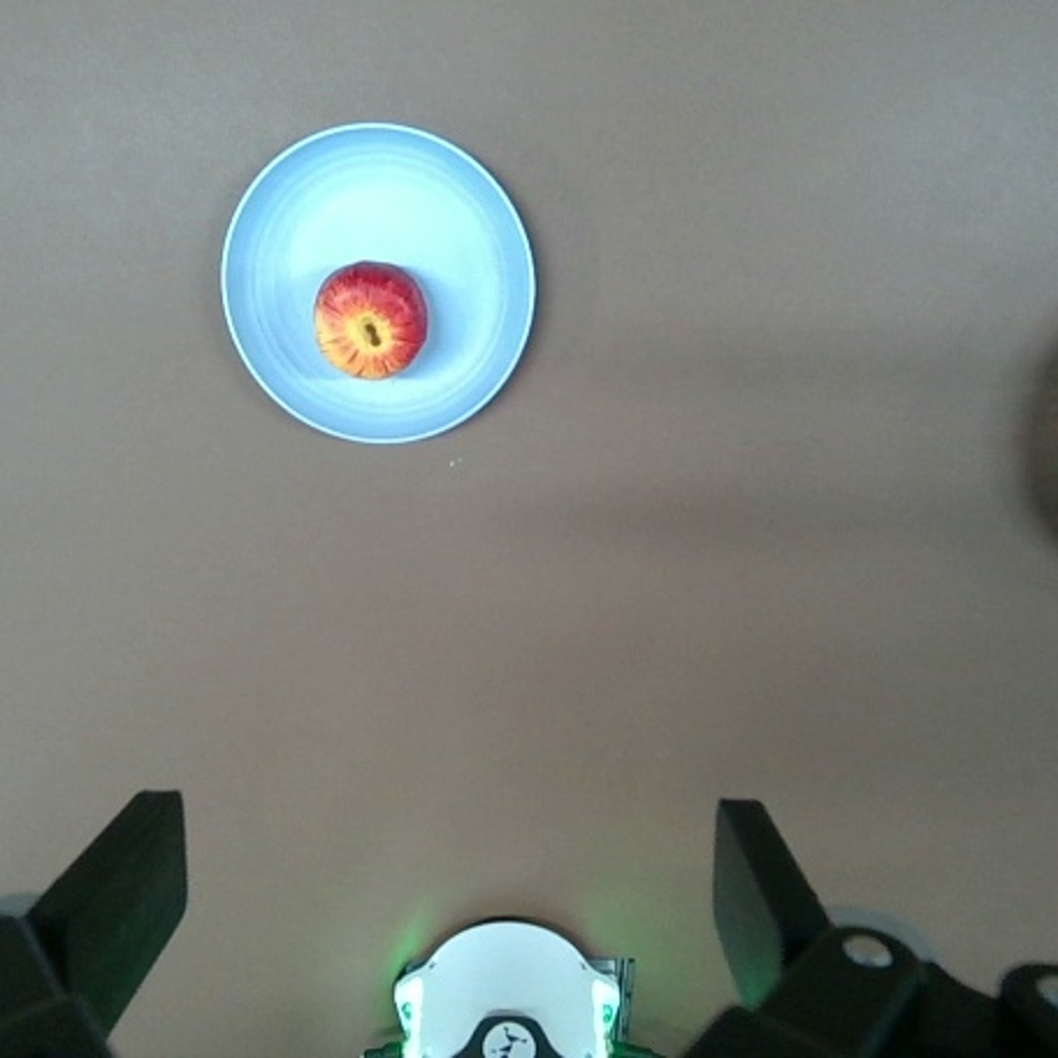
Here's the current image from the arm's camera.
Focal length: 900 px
Please tell me the depth of the apple at (370, 302) as seen from the camera. 21.0 in
Tell me the width of the blue plate in the real world. 7.9 in
The apple at (370, 302) — how wide is it in reality? 2.6 in
I want to know how far the blue plate is from the camera. 22.5 in
